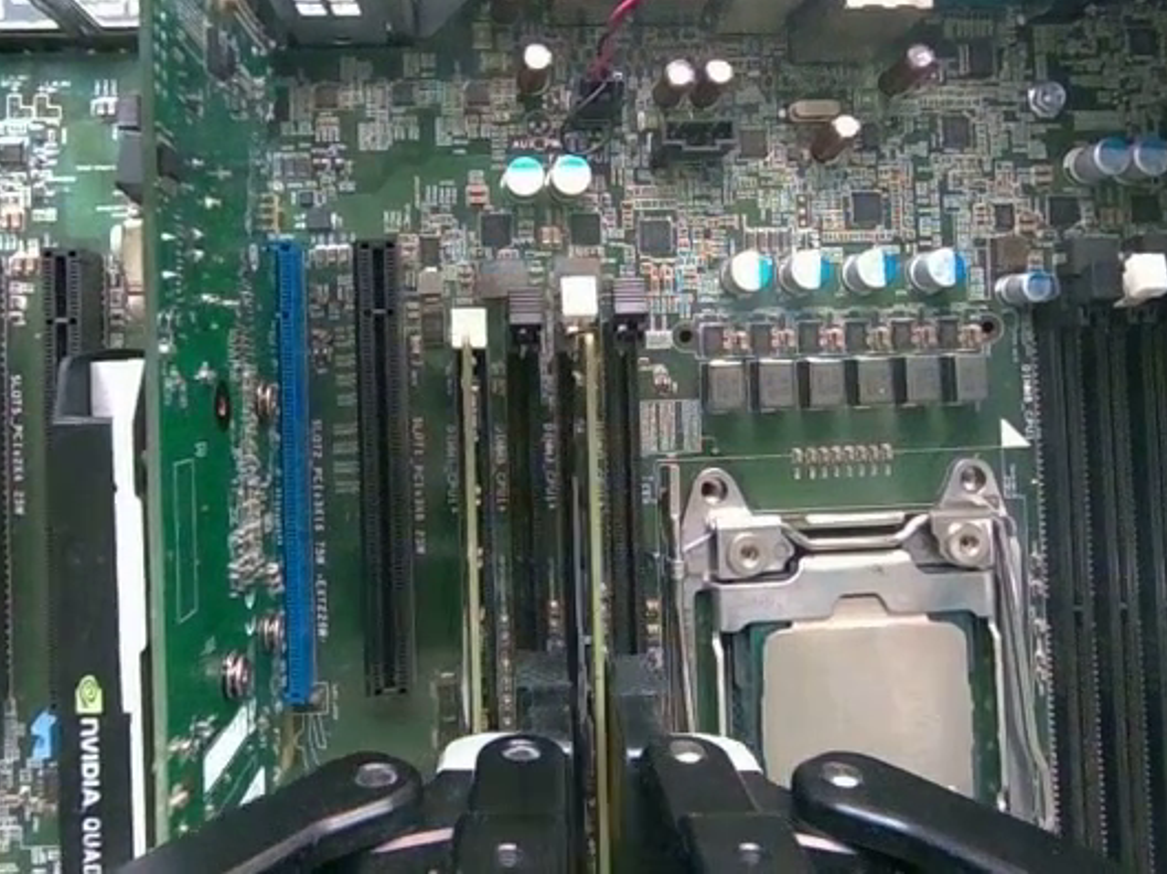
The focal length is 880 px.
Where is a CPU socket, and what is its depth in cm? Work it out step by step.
Position in the image: (865, 678)
Edges: (677, 653), (1026, 641)
Size in pixels = sqrt((1026 - 677)**2 + (653 - 641)**2) = 349 px
True size ~ 7.4 cm
Depth = focal length * true size / size in pixels = 880 * 7.4 / 349 = 18.7 cm
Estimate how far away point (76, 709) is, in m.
0.108
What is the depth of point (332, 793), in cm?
9.2
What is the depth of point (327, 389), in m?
0.179
